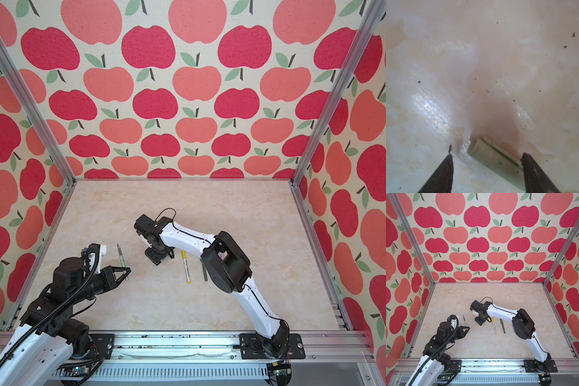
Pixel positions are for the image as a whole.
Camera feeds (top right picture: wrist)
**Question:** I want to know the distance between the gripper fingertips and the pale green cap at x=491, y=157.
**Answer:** 0.5 centimeters

